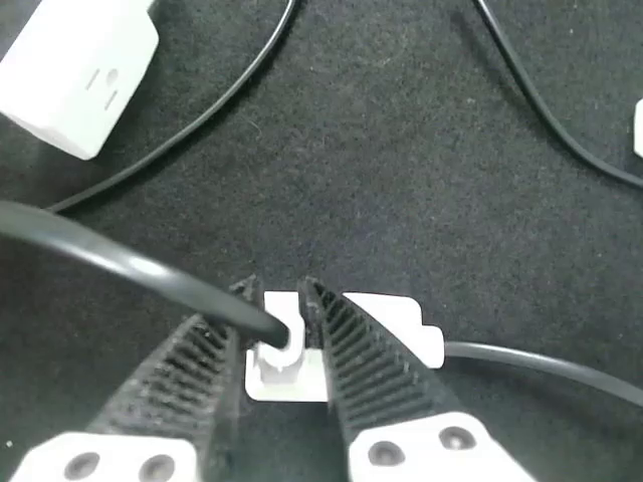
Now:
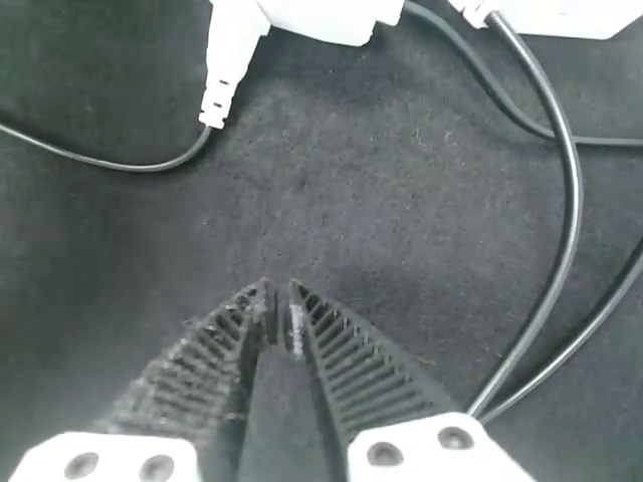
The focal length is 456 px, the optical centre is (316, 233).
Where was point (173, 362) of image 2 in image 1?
on the gripper
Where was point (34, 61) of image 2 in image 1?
[314, 149]
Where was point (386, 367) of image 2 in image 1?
on the gripper
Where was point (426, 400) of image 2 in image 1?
on the gripper
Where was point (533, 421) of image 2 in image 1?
out of view
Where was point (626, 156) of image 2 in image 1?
out of view
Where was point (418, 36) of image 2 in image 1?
out of view
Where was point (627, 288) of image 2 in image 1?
out of view
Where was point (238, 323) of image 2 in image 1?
on the gripper
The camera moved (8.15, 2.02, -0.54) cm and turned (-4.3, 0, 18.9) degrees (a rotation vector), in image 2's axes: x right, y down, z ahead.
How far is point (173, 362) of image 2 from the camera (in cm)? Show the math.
Same point in image 1: it moves with the camera, so can't triangulate
Depth by eye ≈ 9.3 cm
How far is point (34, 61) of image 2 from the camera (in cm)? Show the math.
Same point in image 1: (314, 149)
Lens distortion: small
With the camera's turn undone = (314, 149) rotated by (4.3, 0, -18.9) degrees = (281, 119)
Parallax in x = 281 - 34 = 247 px
Pixels from centre = 281 - 316 = -35 px
Depth = (focal length × move right - pixels from centre × move ahead) / parallax = (456 × 8.15 - (-35) × (-0.54)) / 247 = (3716.4 - 18.9) / 247 = 3697.5 / 247 = 15.0 cm
